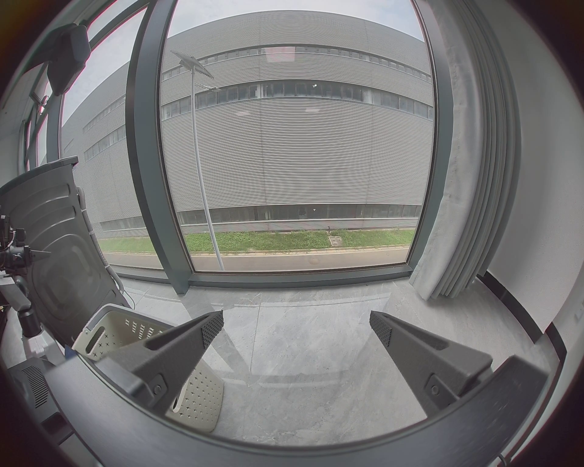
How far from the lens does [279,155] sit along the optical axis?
0.646m

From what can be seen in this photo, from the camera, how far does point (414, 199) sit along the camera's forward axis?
74.9 centimetres

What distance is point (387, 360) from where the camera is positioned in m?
0.457

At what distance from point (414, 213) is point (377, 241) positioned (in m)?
0.284

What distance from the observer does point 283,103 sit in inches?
21.51

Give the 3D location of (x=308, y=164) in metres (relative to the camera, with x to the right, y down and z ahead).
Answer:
(0.073, -0.306, 0.668)

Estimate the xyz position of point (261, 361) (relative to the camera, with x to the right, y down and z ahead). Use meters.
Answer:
(-0.118, 0.490, 0.500)

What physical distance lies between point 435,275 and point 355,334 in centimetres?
49.4

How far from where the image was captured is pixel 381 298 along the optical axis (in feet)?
2.473

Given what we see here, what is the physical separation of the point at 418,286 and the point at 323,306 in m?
0.546

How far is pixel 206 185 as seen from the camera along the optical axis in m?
0.687

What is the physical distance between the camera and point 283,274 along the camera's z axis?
90.8 cm

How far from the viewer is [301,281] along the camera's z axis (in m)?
0.858

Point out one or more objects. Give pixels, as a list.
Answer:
- street lamp [197,152]
- white wall [542,201]
- black skirting [517,310]

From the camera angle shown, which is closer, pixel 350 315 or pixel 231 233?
pixel 350 315

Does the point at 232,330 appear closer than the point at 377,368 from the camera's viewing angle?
No

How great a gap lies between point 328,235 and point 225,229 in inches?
21.54

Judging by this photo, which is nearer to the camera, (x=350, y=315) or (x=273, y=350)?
(x=273, y=350)
